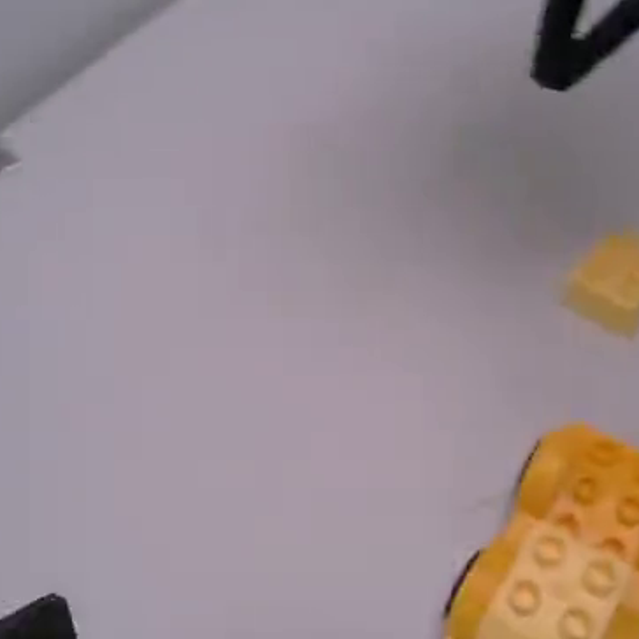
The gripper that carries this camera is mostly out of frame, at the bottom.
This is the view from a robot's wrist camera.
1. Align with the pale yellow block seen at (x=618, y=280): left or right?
Confirmed: right.
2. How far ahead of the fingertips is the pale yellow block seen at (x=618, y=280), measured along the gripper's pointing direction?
About 8.1 in, forward only.
